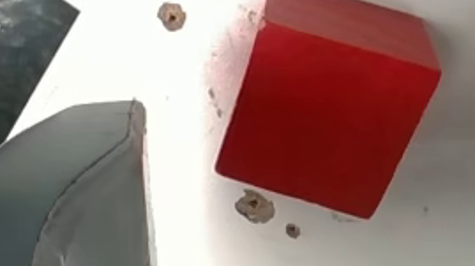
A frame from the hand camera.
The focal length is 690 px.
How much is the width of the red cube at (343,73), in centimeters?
3.9 centimeters
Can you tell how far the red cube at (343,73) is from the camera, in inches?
5.9 inches
